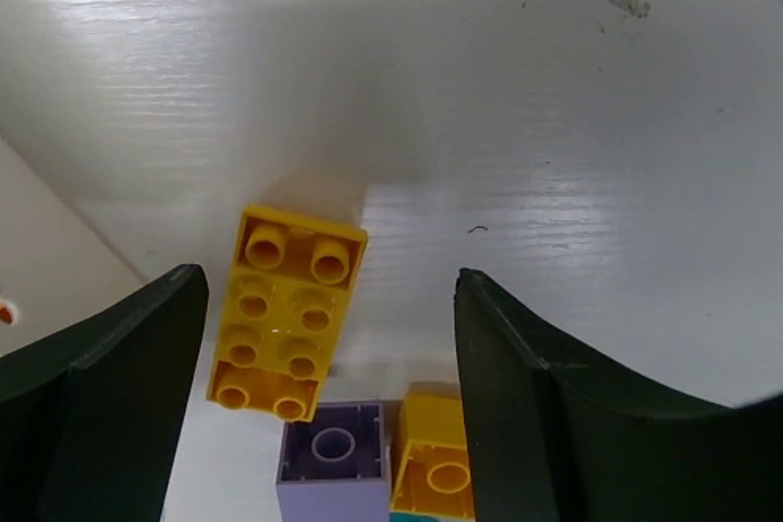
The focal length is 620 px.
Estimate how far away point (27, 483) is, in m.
0.073
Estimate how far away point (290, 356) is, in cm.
16.4
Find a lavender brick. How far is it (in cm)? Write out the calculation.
Location: (332, 483)
Opposite edges: (280, 465), (387, 465)
Size in pixels = 387 − 280 = 107 px
Actual size ≈ 3.1 cm
Depth = focal length × actual size ÷ size in pixels = 620 × 3.1 ÷ 107 = 18.0 cm
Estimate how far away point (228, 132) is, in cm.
16.0
